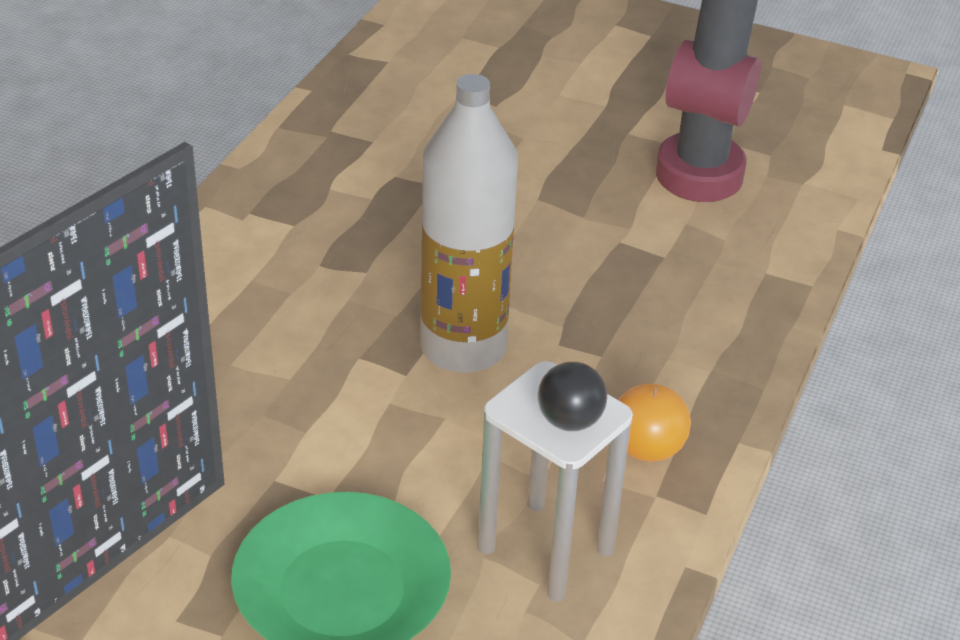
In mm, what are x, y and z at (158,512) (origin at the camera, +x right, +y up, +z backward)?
(-255, -152, -1322)

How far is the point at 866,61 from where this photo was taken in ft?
6.99

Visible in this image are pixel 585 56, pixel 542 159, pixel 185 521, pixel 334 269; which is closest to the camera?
pixel 185 521

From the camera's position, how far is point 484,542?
4.834ft

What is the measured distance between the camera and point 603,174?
1925 mm

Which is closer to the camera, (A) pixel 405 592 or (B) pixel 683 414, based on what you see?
(A) pixel 405 592

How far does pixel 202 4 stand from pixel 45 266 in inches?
94.48

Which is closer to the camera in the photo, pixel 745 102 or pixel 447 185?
pixel 447 185

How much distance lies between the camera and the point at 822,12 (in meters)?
3.46

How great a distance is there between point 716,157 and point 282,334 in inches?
21.13

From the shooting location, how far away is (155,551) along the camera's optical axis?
1472mm

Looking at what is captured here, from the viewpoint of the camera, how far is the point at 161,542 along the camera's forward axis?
1480mm

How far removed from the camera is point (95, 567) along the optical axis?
4.225 ft

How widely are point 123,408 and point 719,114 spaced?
2.763 feet

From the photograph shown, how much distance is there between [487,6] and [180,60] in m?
1.20

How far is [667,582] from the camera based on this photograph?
1.47 metres

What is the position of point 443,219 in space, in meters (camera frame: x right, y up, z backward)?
(-0.034, 0.093, -1.546)
